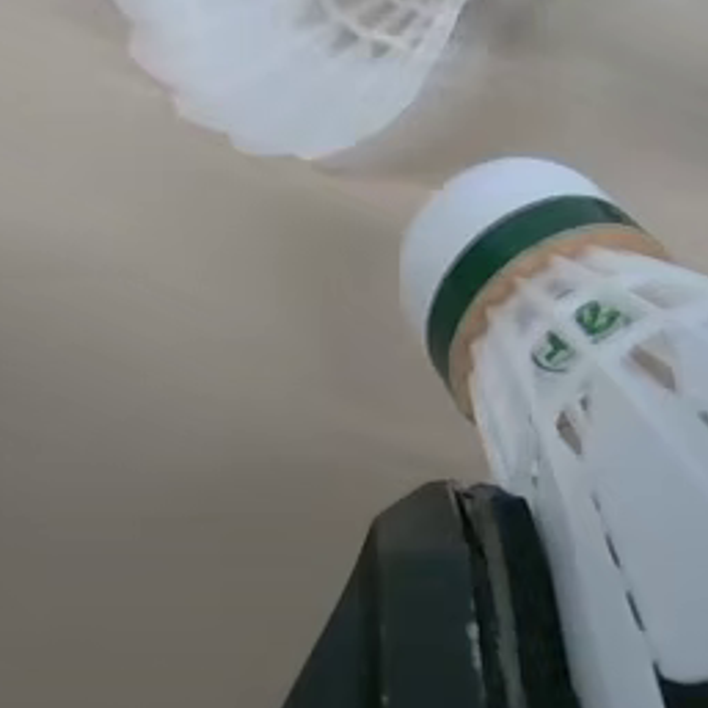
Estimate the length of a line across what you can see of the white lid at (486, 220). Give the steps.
Physical span ≈ 2.2 cm
Endpoints: (403, 281), (562, 166)
Apparent span = √((562 − 403)² + (281 − 166)²) = 196 px
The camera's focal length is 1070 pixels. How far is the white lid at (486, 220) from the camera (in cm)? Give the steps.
Distance from the camera = focal length × physical span ÷ apparent span = 1070 × 2.2 ÷ 196 = 12.0 cm
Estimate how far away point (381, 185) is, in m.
0.175
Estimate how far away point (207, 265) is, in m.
0.153
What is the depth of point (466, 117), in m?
0.193
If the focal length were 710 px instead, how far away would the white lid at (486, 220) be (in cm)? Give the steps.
Distance from the camera = focal length × physical span ÷ apparent span = 710 × 2.2 ÷ 196 = 8.0 cm
